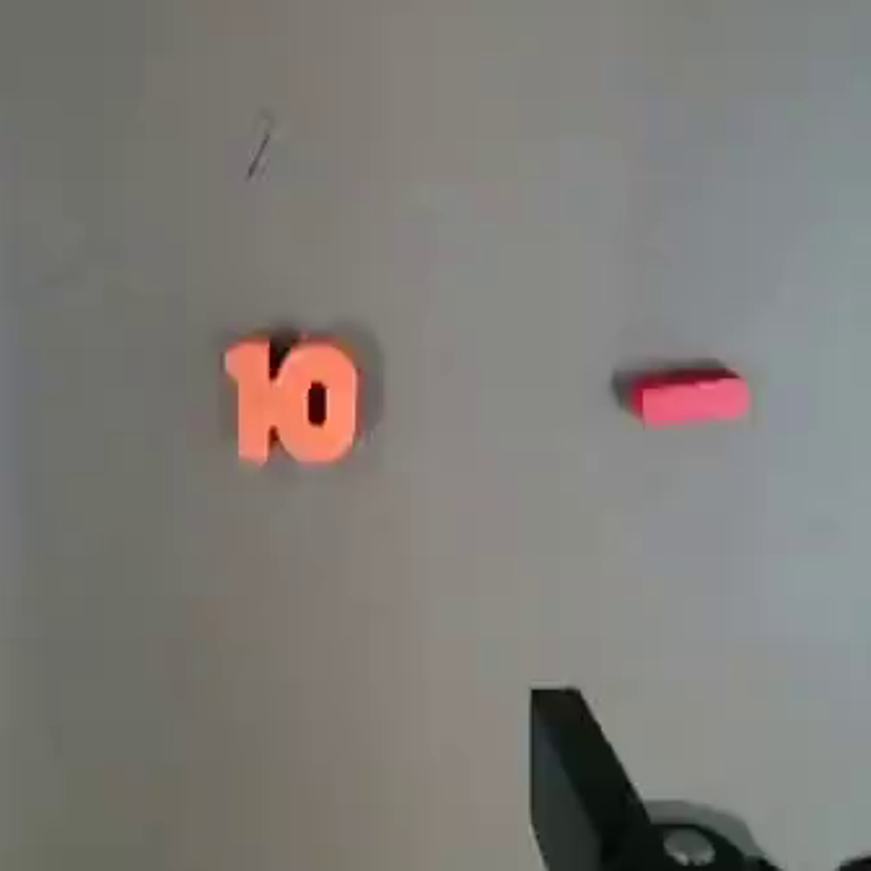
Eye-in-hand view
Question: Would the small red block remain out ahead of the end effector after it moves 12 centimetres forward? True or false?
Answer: true

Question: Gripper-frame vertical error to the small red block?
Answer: In the gripper frame, the vertical correction needed to align with the small red block is 2.3 centimetres up.

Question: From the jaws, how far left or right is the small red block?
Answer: For the fingers to line up with the small red block, the hand should shift 12.1 centimetres right.

